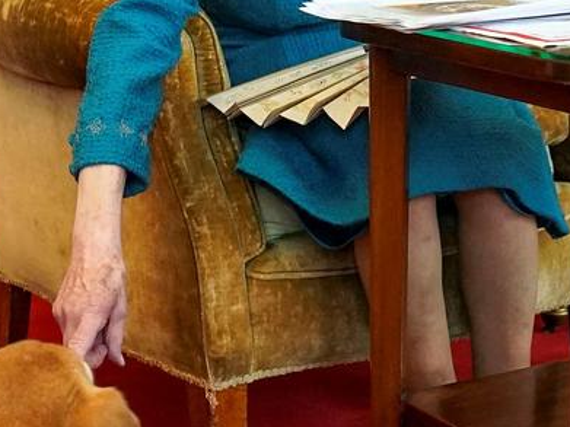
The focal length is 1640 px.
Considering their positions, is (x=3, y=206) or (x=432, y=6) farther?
(x=3, y=206)

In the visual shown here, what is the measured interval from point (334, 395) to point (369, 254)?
0.79 meters

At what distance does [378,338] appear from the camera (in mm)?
1971

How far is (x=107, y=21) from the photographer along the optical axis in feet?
6.54

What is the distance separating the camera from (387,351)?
1970mm

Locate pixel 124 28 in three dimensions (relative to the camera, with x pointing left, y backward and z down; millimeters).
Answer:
(192, -1983, -223)

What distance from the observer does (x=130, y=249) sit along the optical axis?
2.28 metres

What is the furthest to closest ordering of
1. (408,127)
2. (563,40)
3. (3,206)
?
(3,206)
(408,127)
(563,40)

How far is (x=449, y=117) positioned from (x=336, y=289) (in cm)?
28

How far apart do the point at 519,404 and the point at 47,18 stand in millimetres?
830

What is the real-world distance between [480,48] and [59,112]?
34.7 inches

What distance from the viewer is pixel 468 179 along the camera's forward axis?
2.08m

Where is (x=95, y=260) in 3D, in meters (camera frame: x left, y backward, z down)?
(0.20, -1.79, 0.05)

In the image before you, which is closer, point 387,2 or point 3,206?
point 387,2

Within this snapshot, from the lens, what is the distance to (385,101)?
1.90 m

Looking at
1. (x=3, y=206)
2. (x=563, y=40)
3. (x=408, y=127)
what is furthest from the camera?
(x=3, y=206)

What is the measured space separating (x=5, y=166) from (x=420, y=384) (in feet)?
2.62

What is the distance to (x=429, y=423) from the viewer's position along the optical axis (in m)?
1.93

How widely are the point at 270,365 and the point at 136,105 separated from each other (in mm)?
445

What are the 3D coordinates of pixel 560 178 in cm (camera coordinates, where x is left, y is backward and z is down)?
(-41, -243, -5)

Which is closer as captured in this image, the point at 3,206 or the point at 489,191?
the point at 489,191

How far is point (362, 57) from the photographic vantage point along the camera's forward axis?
2.20m

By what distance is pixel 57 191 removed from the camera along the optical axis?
2420 mm
